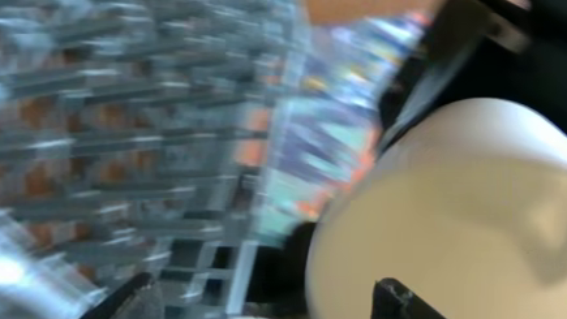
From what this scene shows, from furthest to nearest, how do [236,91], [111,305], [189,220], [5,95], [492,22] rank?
[236,91]
[189,220]
[5,95]
[492,22]
[111,305]

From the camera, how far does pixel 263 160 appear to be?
43.1cm

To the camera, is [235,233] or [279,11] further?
[279,11]

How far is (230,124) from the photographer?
0.43 meters

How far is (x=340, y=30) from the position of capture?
0.84 meters

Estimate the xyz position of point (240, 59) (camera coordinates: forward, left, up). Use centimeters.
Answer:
(48.3, 5.0, 11.6)

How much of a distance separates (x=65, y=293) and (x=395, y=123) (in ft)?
0.54

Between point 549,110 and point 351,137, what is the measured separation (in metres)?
0.87

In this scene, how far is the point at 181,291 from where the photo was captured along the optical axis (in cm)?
32.2

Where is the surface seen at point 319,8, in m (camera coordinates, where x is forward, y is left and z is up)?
(0.812, -0.070, 0.293)

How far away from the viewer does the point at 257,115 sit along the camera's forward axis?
46.1cm

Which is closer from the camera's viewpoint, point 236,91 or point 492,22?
point 492,22

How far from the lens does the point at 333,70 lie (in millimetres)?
917

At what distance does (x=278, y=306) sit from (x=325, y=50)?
61.5 cm

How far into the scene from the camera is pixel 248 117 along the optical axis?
0.45 metres

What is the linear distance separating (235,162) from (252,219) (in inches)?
2.51

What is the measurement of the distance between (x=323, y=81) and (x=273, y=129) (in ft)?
1.67

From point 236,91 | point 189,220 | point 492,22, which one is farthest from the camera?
point 236,91

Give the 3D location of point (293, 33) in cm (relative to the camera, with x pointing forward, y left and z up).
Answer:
(57.1, -1.3, 17.2)

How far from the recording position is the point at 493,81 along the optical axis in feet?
0.57

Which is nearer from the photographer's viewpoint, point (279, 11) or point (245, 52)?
point (245, 52)

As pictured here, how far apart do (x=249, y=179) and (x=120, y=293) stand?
32.9 centimetres

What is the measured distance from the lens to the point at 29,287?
16.9 centimetres
